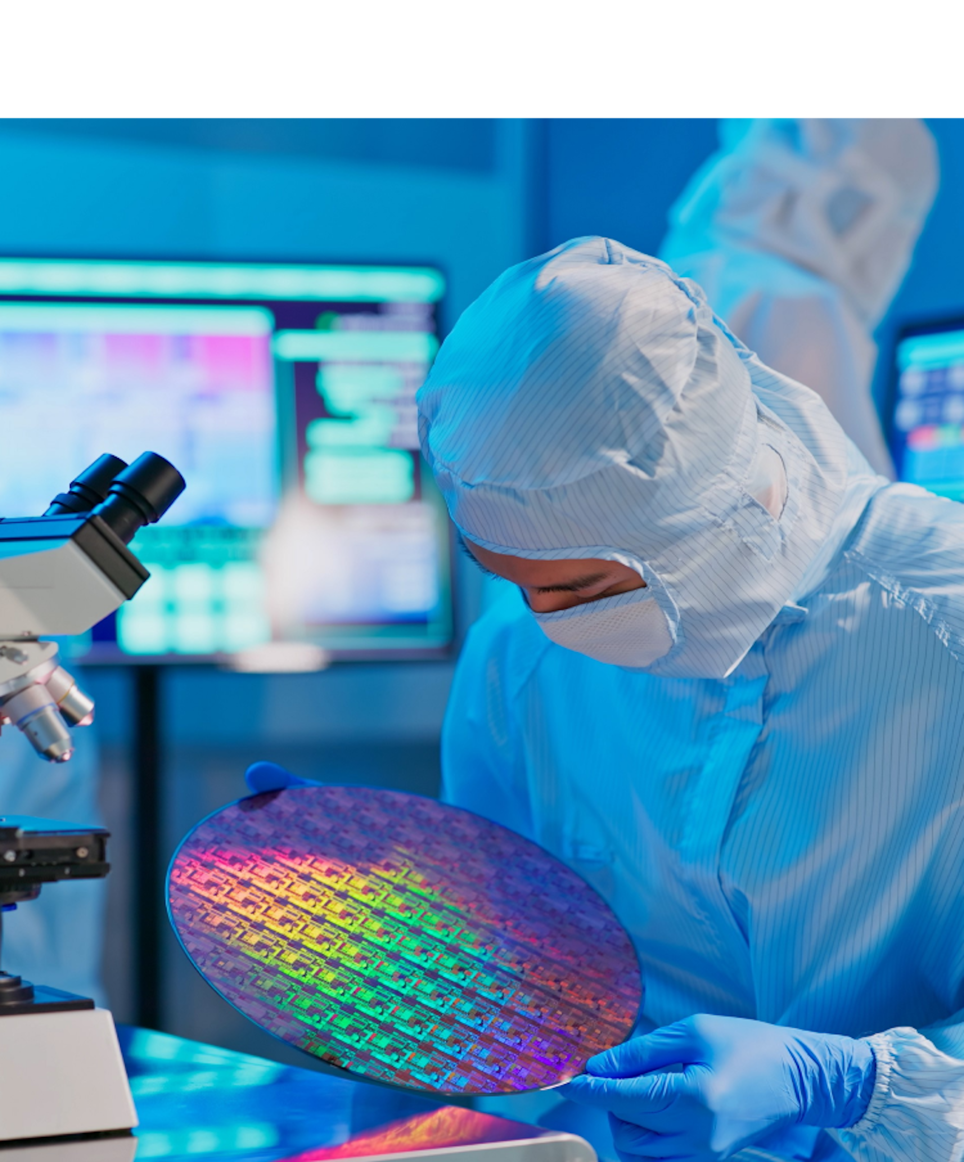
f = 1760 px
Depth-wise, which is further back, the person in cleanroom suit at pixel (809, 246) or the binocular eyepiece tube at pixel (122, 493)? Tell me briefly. The person in cleanroom suit.
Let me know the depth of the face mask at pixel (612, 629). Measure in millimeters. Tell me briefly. Estimated at 1129 millimeters.
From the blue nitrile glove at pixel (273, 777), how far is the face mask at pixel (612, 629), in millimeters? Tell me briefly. About 240 millimeters apart.
